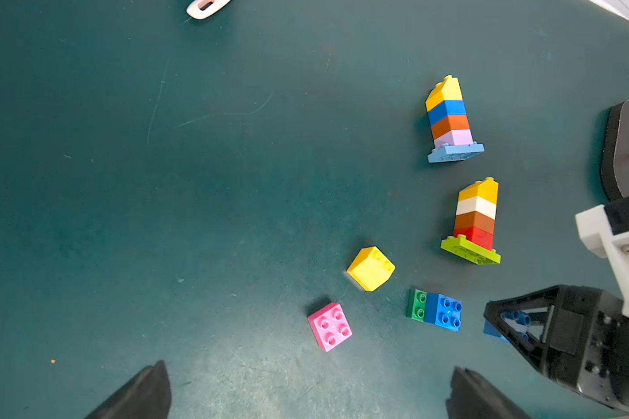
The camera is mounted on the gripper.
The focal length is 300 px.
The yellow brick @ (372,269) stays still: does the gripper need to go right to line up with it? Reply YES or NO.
YES
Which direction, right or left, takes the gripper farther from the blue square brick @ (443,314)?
left
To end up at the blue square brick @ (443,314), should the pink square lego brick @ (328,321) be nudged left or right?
right
